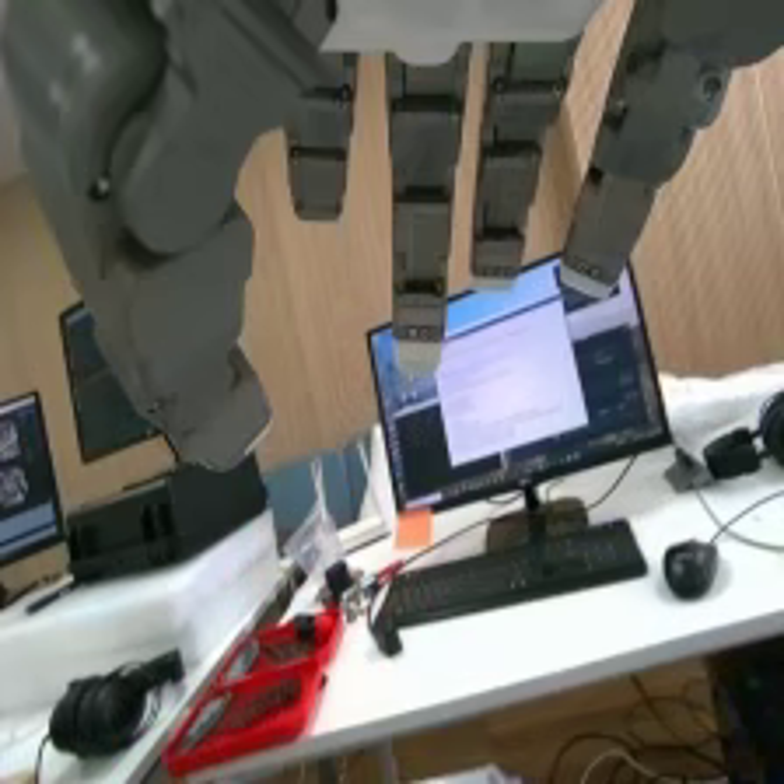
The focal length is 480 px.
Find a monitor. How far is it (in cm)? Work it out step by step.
Location: (533, 383)
Edges: (384, 413), (644, 344)
Span in pixels = sqrt((644 - 384)**2 + (413 - 344)**2) = 269 px
Physical span ~ 52.2 cm
Depth = focal length * physical span / span in pixels = 480 * 52.2 / 269 = 93.1 cm
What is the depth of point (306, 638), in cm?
83.6
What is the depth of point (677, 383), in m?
0.962
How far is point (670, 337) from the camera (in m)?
2.312
